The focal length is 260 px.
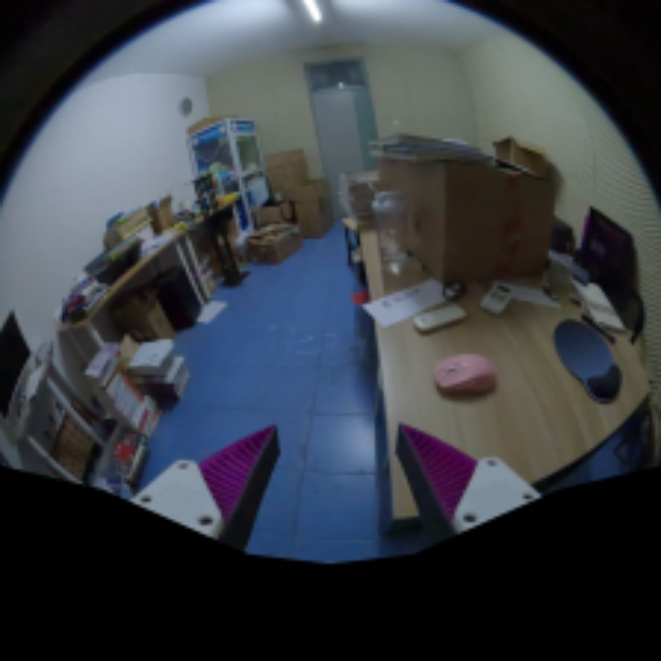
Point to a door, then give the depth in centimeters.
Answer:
[340, 134], 282.7 centimeters

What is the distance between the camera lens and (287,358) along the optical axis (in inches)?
60.10

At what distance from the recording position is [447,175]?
42.6 cm

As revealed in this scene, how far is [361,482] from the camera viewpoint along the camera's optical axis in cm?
91.0

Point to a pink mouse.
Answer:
(464, 376)

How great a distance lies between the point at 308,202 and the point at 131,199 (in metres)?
2.040

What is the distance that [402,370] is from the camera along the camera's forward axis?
0.424 metres

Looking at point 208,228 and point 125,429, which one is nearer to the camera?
point 125,429

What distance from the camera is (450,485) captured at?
85mm

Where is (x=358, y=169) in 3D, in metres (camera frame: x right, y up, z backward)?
(0.389, 2.265, -3.135)

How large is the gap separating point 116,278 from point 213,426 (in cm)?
114.1

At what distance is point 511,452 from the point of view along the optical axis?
0.867 feet

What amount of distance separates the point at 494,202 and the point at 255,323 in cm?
170.5

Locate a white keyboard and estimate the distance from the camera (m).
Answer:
[441,317], 0.493 m

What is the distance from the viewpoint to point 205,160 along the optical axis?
8.024ft

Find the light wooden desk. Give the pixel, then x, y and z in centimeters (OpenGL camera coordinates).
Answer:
[473,429], at (20.7, -14.4, -31.3)

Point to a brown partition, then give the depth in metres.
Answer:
[458, 213], 0.481 metres

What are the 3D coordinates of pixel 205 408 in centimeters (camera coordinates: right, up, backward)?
(-71.2, -44.6, -129.0)

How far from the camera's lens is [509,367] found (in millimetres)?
380

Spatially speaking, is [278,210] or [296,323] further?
[278,210]

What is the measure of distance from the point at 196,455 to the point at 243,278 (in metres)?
1.830

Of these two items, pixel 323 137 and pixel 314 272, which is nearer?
pixel 314 272
